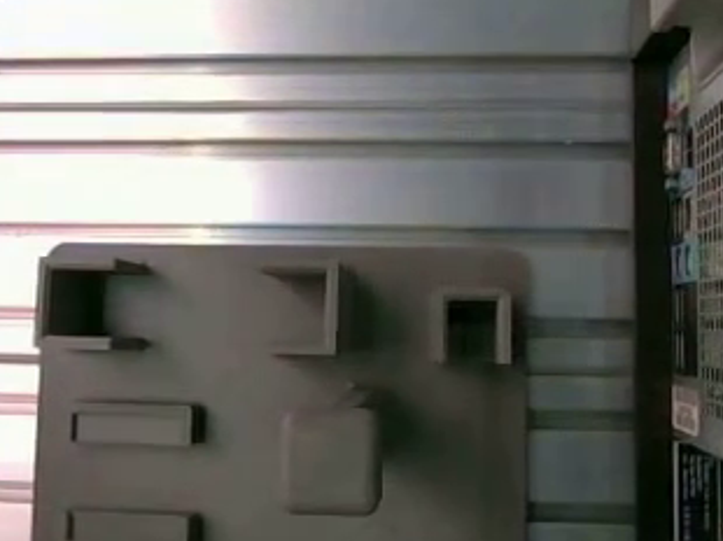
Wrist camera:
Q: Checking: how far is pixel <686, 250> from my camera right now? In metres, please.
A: roughly 0.360 m
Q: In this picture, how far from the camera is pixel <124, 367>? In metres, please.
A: roughly 0.415 m
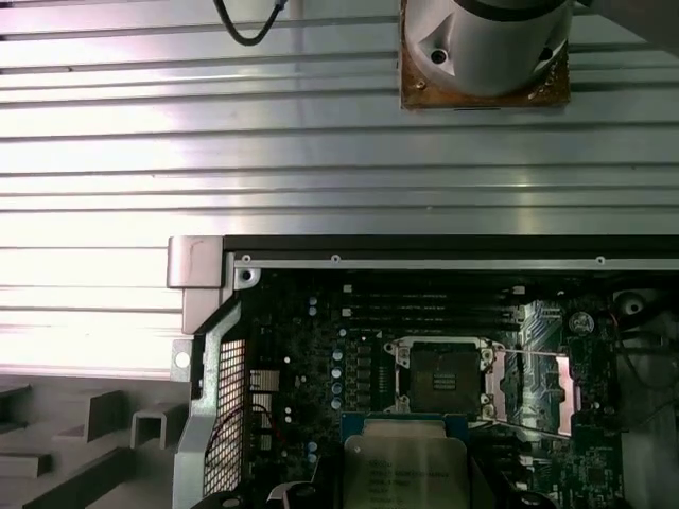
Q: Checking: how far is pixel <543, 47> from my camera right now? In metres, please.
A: roughly 0.346 m
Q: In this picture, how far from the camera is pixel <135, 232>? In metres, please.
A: roughly 0.412 m
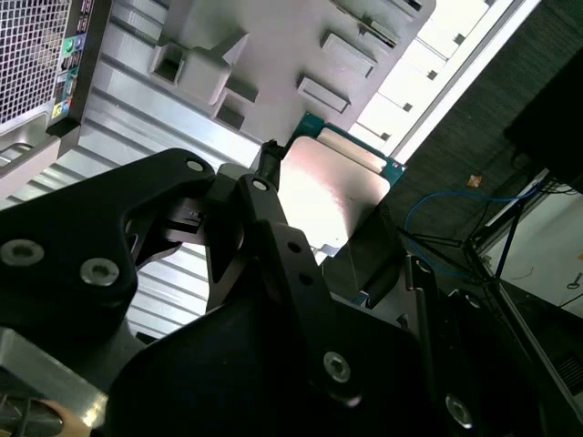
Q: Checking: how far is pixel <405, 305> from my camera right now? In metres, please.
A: roughly 0.106 m
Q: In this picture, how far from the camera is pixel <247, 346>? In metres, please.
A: roughly 0.071 m
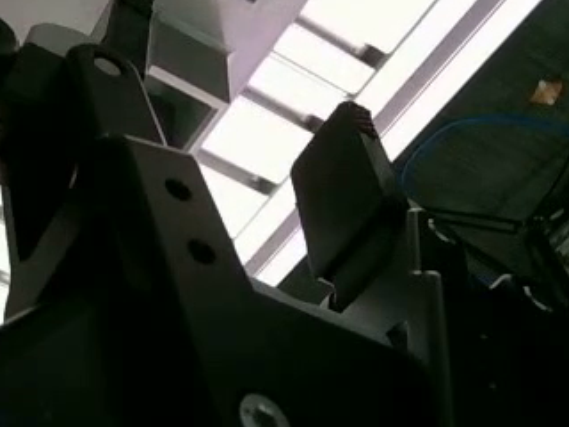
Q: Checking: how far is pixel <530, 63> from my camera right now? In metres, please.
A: roughly 1.266 m
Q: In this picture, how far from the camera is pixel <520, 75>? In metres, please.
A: roughly 1.280 m
